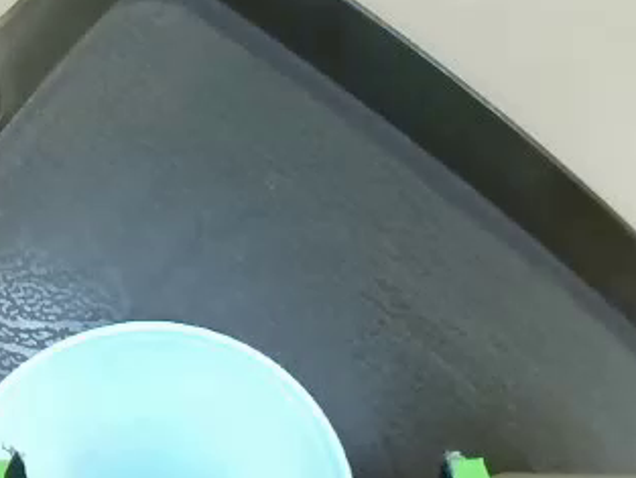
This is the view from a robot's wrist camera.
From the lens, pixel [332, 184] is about 27.0 centimeters away.
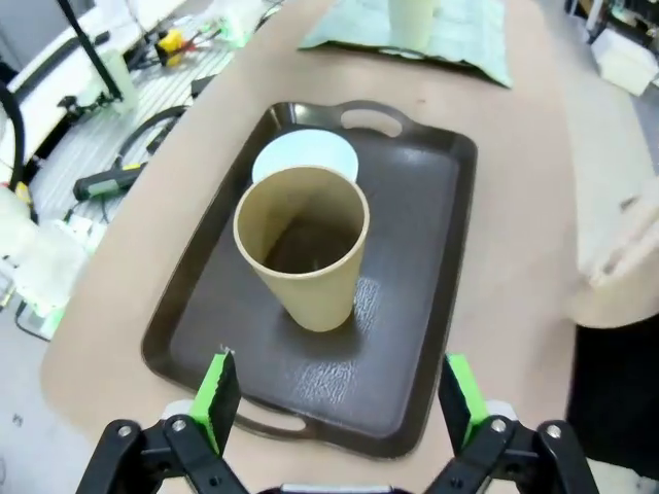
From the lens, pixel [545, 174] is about 44.3 centimeters away.
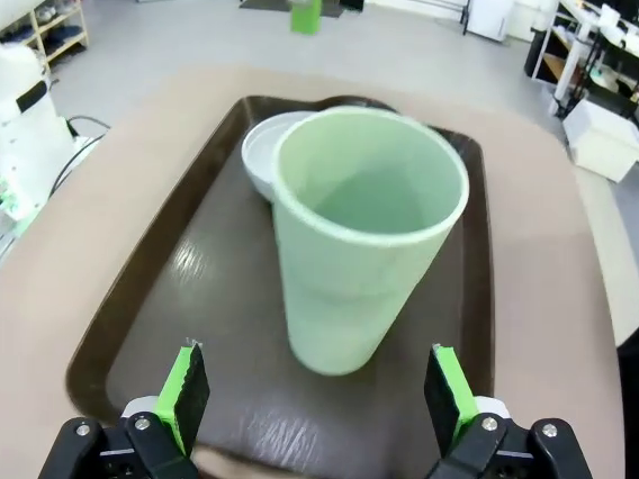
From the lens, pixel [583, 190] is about 178.8 centimeters away.
